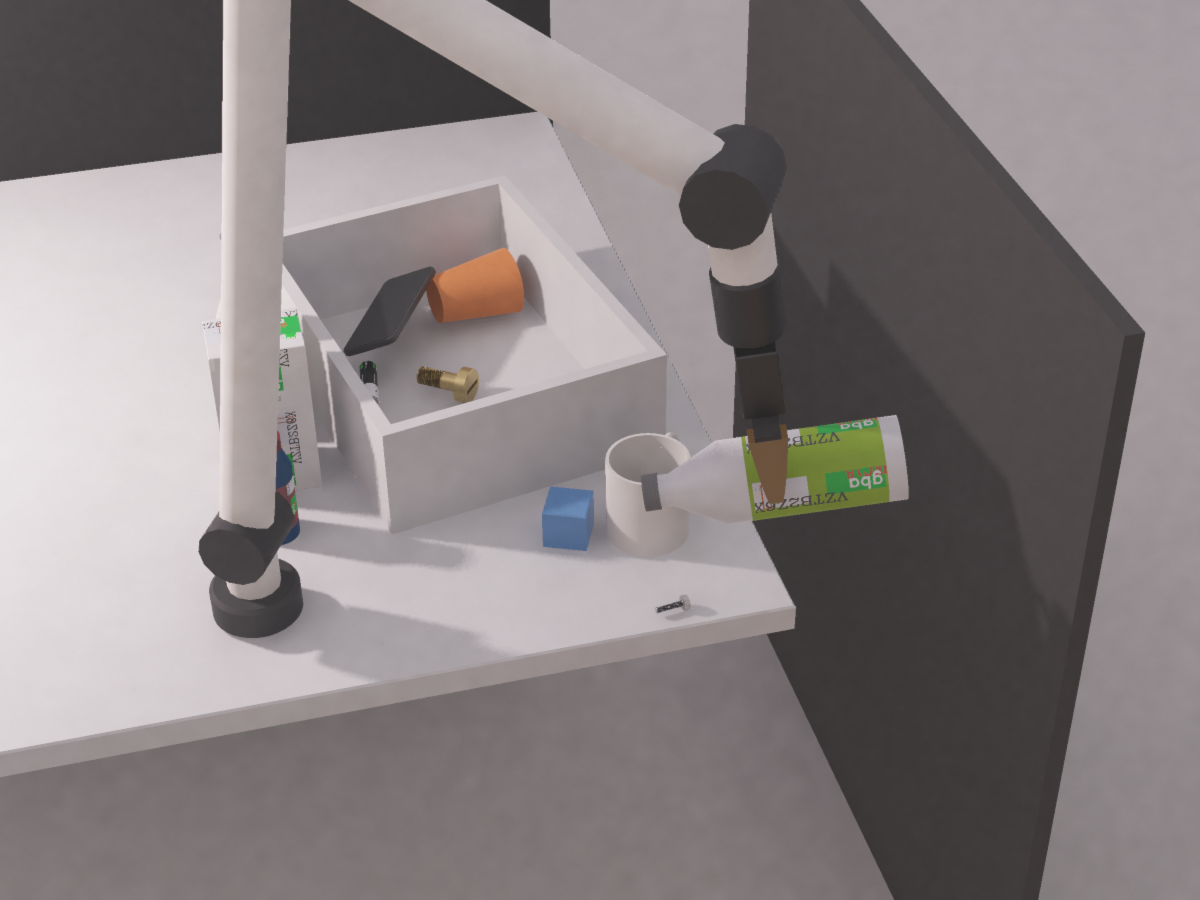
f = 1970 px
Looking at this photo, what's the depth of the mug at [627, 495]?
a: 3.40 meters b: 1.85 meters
b
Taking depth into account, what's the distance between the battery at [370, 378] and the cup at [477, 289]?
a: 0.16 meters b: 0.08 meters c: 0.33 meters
a
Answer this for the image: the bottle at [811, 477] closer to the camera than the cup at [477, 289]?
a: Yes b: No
a
